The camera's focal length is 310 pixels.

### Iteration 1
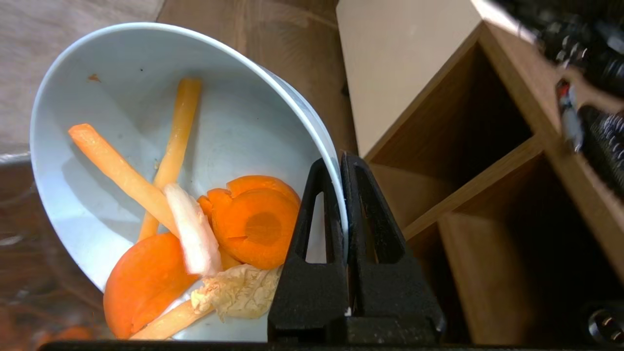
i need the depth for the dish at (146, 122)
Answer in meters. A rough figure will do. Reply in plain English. In this image, the depth of the dish at (146, 122) is roughly 0.15 m.
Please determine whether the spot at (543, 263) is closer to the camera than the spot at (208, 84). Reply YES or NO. NO

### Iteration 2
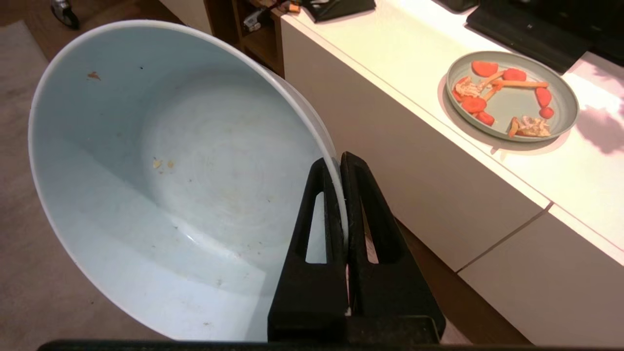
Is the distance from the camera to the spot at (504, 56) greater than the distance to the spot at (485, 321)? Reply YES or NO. NO
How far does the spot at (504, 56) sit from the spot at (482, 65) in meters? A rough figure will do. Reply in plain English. distance from the spot at (482, 65) to the spot at (504, 56) is roughly 0.04 m
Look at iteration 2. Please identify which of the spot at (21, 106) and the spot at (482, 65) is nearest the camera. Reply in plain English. Of the spot at (21, 106) and the spot at (482, 65), the shallower in depth is the spot at (482, 65).

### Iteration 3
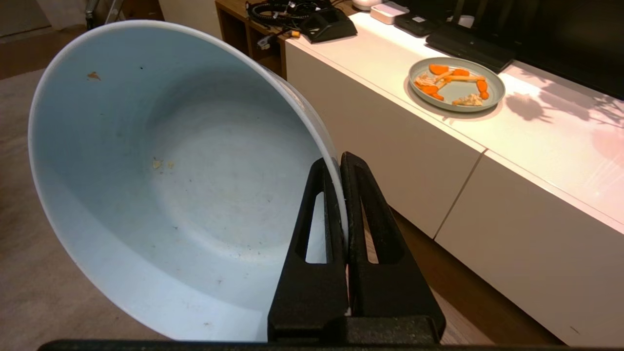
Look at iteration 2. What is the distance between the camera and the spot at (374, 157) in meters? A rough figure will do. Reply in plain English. The estimated depth of the spot at (374, 157) from the camera is 0.66 m.
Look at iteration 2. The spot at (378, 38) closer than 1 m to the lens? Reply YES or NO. YES

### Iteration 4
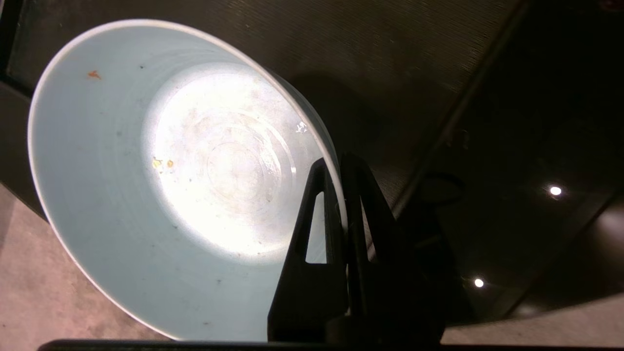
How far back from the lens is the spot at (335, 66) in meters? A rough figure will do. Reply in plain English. The spot at (335, 66) has a depth from the camera of 0.22 m.
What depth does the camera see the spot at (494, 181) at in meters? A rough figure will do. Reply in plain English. The image puts the spot at (494, 181) at a depth of 0.21 m.
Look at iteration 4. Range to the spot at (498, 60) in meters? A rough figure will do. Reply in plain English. From the lens, the spot at (498, 60) is about 0.20 m away.
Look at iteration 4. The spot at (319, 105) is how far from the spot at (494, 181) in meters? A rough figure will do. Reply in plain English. The distance from the spot at (494, 181) to the spot at (319, 105) is 0.13 m.
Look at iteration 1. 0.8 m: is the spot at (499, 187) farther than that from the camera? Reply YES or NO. NO
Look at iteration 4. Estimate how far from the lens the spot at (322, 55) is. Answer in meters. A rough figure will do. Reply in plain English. The distance between the lens and the spot at (322, 55) is 0.22 m.
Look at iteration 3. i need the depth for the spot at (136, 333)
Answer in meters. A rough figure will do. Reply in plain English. The image puts the spot at (136, 333) at a depth of 0.73 m.
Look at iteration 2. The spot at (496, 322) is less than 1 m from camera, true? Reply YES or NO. YES
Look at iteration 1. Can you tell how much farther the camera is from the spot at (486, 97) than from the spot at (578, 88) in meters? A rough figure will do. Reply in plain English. Compared with the spot at (578, 88), the spot at (486, 97) is farther from the lens by 0.10 m.
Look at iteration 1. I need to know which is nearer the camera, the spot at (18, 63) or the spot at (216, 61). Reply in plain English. The spot at (18, 63) and the spot at (216, 61) differ in depth, and the closer of them is the spot at (216, 61).
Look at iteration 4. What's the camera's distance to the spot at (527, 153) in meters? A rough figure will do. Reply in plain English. The z-distance from the camera to the spot at (527, 153) is 0.20 m.
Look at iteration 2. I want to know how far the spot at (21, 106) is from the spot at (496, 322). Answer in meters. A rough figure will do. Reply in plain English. The distance separating the spot at (21, 106) and the spot at (496, 322) is roughly 1.55 m.
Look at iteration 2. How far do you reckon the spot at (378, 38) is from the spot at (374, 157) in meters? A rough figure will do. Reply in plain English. Between the spot at (378, 38) and the spot at (374, 157), the distance is 0.23 m.
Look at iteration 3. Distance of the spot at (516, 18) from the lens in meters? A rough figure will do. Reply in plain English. The scene depth at the spot at (516, 18) is 0.75 m.
